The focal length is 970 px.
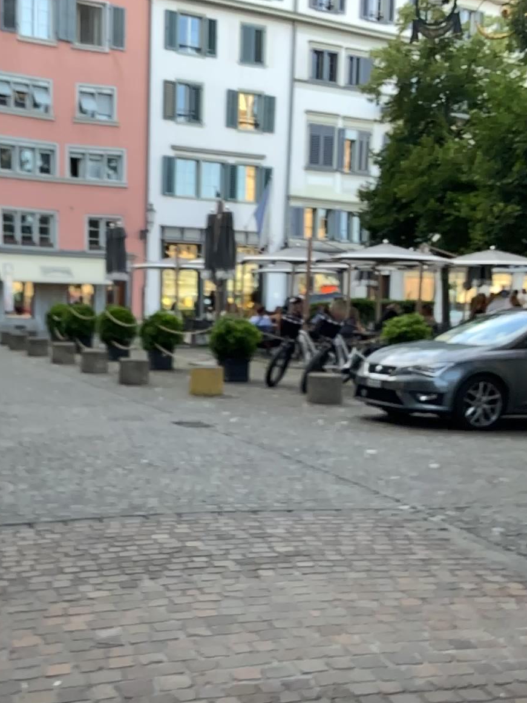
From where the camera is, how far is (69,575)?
446 cm

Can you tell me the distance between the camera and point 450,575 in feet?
15.0

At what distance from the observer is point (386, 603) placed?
13.5 feet

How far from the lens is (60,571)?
4.54 meters

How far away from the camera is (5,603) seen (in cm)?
403

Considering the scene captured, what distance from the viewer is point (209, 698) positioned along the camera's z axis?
3064mm

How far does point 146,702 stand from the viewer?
9.92 ft

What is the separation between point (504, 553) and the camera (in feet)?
16.5

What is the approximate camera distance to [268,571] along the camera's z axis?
4.59 metres
